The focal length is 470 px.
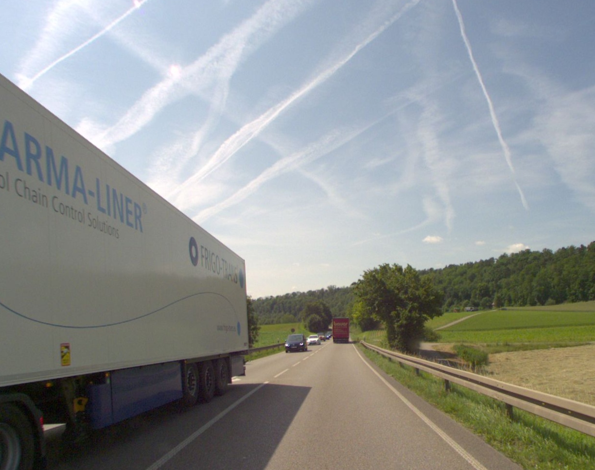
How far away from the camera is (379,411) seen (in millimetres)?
8664

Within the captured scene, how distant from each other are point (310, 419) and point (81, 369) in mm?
4035

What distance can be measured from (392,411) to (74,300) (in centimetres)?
595

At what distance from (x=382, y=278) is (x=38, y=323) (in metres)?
45.8

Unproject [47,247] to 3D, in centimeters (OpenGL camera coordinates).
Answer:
(-267, -16, -528)

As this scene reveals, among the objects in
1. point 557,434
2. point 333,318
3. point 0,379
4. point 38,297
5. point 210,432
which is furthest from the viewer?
point 333,318

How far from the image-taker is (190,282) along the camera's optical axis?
32.8 ft

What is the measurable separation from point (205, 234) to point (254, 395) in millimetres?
4093

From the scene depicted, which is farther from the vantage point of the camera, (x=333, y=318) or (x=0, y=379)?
(x=333, y=318)

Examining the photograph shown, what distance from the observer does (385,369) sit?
19.0 meters

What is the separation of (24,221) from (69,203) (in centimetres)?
94

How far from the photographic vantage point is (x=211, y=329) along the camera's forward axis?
11.1m

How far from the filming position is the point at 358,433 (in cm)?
667

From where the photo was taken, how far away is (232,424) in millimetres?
7717

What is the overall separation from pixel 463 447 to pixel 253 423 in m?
3.63

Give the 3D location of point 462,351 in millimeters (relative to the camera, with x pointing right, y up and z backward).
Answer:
(20834, -14345, -57156)

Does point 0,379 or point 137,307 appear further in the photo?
point 137,307

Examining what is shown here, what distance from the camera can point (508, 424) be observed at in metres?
6.51

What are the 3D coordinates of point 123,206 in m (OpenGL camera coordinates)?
(-2.55, 0.37, -7.32)

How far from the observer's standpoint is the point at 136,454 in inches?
230

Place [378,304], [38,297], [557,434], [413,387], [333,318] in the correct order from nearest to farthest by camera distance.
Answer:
[38,297] < [557,434] < [413,387] < [378,304] < [333,318]

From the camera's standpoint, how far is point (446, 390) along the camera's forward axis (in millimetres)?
10551

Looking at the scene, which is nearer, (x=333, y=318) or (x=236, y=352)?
(x=236, y=352)
